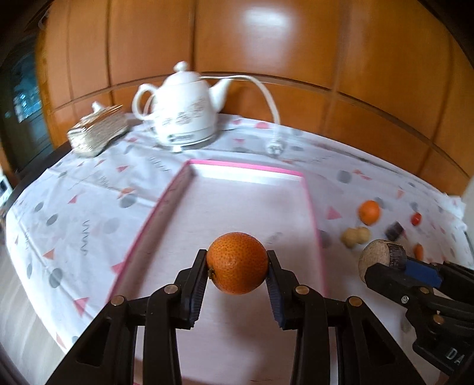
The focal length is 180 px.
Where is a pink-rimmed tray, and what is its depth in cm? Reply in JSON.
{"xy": [236, 342], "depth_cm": 12.7}
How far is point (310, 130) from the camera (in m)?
0.441
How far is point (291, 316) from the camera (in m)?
0.065
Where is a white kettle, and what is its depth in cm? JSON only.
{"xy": [185, 106], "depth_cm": 31.3}
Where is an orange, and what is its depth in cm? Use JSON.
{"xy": [236, 258], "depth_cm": 9.5}
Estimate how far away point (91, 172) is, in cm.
32.0
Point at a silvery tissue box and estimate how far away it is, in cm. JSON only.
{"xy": [89, 136], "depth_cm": 34.0}
